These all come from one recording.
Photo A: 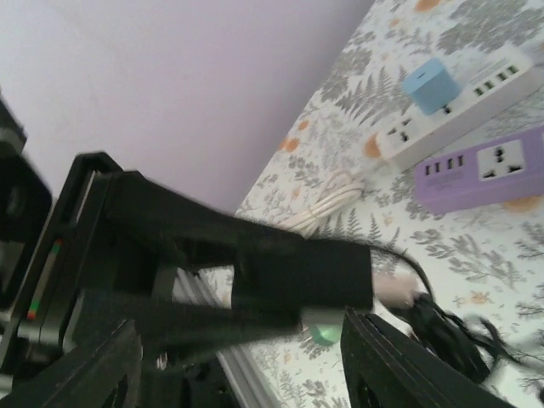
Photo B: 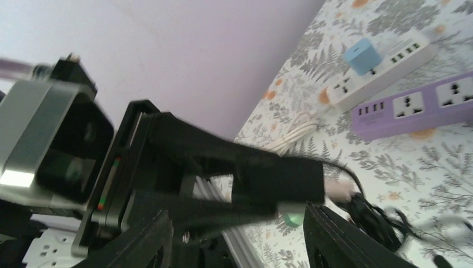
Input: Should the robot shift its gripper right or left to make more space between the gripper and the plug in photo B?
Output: Left
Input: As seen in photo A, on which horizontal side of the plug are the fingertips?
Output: Left
